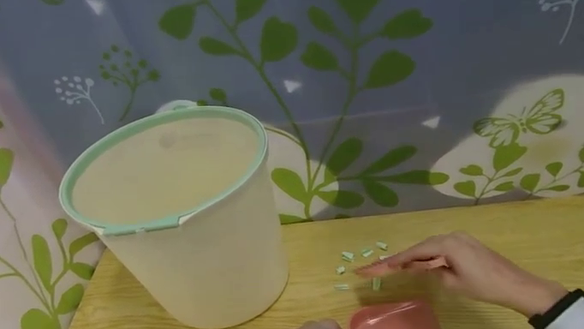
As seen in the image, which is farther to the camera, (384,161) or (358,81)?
(384,161)

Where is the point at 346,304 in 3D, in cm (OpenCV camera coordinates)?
(7.9, 22.5, 61.1)

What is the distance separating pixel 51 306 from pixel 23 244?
11.2 cm

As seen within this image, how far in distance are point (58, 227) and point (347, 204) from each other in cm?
49.3

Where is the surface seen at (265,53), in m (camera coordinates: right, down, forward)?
(-0.034, -0.155, 0.559)

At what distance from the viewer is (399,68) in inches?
21.89

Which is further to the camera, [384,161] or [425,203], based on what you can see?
[425,203]

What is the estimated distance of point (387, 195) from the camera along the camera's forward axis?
2.384 ft

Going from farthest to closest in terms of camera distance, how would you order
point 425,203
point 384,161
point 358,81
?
point 425,203, point 384,161, point 358,81

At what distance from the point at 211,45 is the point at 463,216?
0.501 m

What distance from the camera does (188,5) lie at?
0.528m

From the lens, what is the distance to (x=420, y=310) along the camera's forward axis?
0.584 metres

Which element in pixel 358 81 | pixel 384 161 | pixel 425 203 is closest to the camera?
pixel 358 81

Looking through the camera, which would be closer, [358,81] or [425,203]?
[358,81]

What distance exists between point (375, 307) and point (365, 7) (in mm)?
432

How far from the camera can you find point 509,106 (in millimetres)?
593

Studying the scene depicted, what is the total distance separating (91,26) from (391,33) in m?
0.371

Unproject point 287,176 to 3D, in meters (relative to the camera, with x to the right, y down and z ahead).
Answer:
(-0.008, 0.023, 0.703)

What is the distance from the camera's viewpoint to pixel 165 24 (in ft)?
1.805

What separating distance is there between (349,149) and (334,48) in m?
0.181

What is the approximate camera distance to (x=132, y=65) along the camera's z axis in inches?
23.13

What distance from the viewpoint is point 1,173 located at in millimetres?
610

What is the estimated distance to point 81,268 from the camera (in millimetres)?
729
